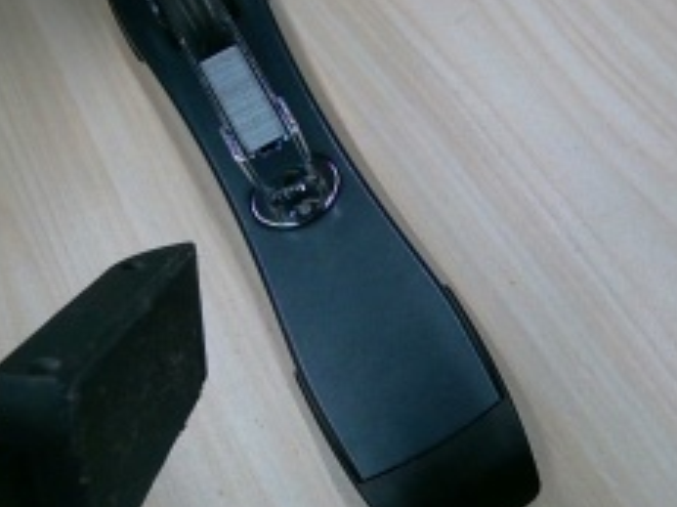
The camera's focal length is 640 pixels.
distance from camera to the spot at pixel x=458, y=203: 20.0 cm
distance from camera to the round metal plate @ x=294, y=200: 19.2 cm
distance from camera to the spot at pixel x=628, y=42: 20.7 cm
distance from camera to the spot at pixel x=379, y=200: 20.5 cm
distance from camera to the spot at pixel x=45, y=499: 6.7 cm
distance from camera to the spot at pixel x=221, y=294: 20.5 cm
